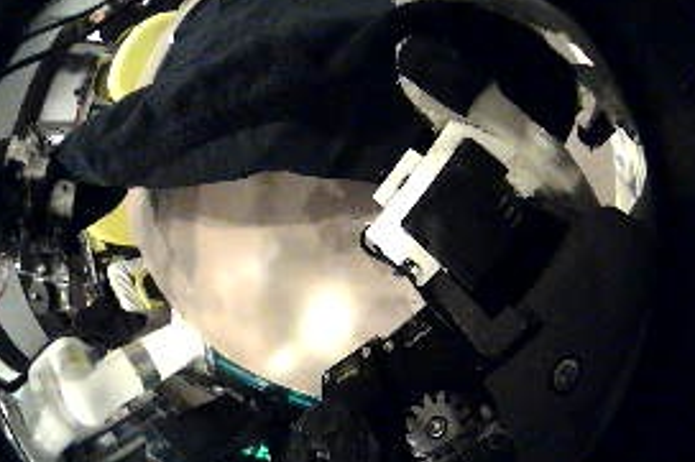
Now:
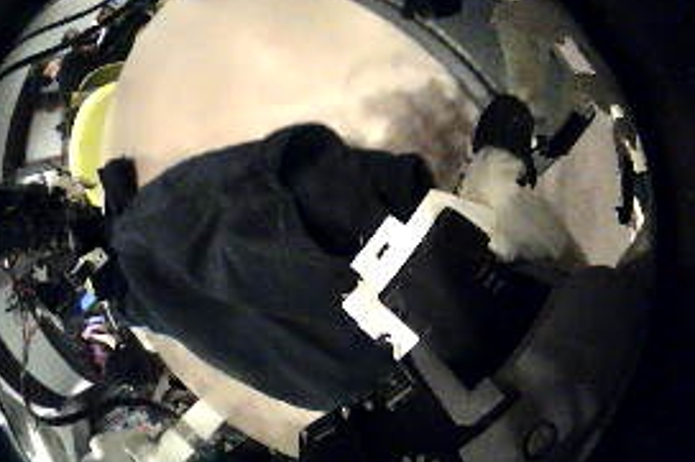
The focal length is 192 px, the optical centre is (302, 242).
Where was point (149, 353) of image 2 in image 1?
[127, 314]
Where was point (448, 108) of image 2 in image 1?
out of view
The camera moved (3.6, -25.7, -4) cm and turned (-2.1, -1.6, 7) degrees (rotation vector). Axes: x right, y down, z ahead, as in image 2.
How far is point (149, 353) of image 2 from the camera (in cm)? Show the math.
Match in image 1: (127, 314)
Lens distortion: too large to triangulate
Depth by eye ≈ 112.1 cm
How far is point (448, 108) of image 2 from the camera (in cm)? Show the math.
Match in image 1: out of view, so can't triangulate
Depth by eye ≈ 7.1 cm
